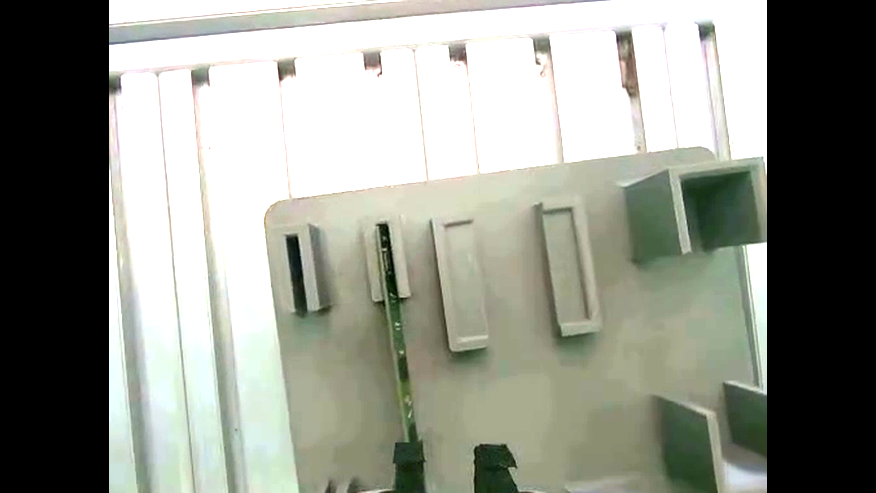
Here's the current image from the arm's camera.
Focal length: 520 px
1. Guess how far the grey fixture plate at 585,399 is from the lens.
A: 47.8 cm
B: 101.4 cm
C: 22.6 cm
C: 22.6 cm
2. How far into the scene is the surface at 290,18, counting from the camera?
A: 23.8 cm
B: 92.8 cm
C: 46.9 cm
A: 23.8 cm
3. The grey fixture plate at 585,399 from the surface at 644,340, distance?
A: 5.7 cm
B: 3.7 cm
B: 3.7 cm
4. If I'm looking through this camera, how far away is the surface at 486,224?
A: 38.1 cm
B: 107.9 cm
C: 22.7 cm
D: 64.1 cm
C: 22.7 cm
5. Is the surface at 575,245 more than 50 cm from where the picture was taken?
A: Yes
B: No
B: No
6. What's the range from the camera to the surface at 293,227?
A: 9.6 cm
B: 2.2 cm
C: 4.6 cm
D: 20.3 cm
D: 20.3 cm
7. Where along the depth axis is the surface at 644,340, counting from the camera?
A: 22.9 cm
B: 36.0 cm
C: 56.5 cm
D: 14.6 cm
A: 22.9 cm
